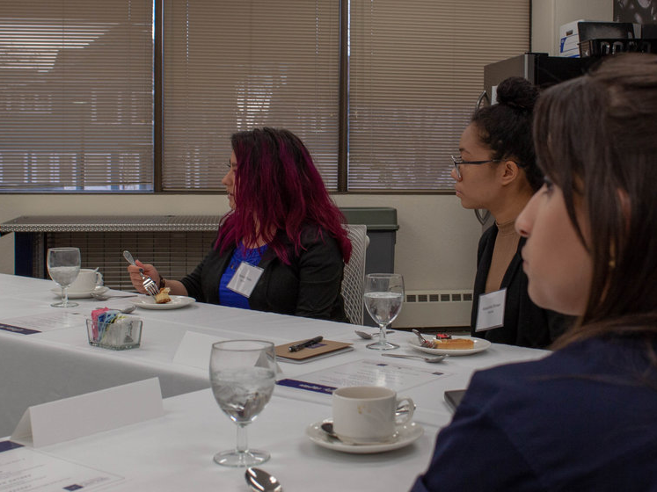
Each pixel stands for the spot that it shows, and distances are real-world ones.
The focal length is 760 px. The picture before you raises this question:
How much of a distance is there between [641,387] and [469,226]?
4.45 m

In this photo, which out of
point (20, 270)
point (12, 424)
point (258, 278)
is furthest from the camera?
point (20, 270)

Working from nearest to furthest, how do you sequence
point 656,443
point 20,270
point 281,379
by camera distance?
point 656,443, point 281,379, point 20,270

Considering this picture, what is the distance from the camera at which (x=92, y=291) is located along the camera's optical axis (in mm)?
2391

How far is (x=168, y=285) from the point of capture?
253cm

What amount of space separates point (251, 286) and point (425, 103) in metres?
2.90

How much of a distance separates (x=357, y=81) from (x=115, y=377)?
3660 mm

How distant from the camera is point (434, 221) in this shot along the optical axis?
4.93 metres

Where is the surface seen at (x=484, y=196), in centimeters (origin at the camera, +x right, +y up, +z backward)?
(42, 13, -202)

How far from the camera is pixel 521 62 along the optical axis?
12.7 feet

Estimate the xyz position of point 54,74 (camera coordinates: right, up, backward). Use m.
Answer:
(-1.68, 1.06, -4.80)

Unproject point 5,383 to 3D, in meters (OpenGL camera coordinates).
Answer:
(-0.73, -0.31, -1.77)

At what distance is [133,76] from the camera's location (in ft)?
15.8

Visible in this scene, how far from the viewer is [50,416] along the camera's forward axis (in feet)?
3.34

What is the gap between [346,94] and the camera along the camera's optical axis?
4.91 meters

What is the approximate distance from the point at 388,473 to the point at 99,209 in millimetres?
4247

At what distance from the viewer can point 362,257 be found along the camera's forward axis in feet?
9.03

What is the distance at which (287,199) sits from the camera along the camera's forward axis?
2495mm

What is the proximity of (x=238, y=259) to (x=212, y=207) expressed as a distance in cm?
234

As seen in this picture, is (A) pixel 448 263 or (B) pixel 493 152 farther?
(A) pixel 448 263

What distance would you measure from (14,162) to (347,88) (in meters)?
2.13

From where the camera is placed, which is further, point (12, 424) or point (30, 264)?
point (30, 264)
